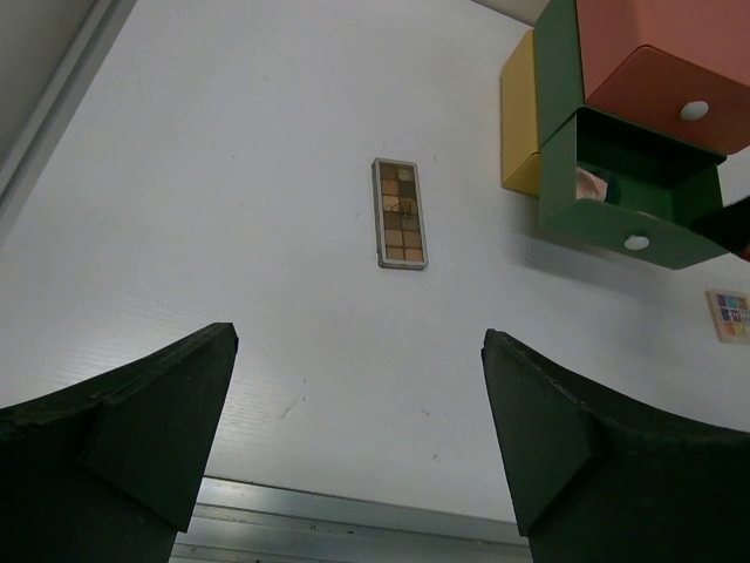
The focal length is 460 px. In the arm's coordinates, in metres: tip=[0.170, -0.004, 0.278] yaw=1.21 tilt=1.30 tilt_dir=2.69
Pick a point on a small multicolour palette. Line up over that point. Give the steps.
Small multicolour palette: at (400, 225)
Spot straight below the gripper: (267, 426)
Offset right in the image ≈ 0.118 m
Offset up in the image ≈ 0.211 m
Image right, in the arm's axes = (cos(yaw), sin(yaw)) = (cos(1.21), sin(1.21)) = (0.353, 0.936)
Image up, in the arm's axes = (-sin(yaw), cos(yaw)) = (-0.936, 0.353)
Move = offset right × image right + offset up × image up = 0.118 × (0.353, 0.936) + 0.211 × (-0.936, 0.353) = (-0.156, 0.185) m
Target = tip + move = (0.170, -0.004) + (-0.156, 0.185) = (0.014, 0.181) m
Length of the move = √((-0.156)² + 0.185²) = 0.242 m
Lined up already (within 0.02 m)? 0.242 ≥ 0.02, so no
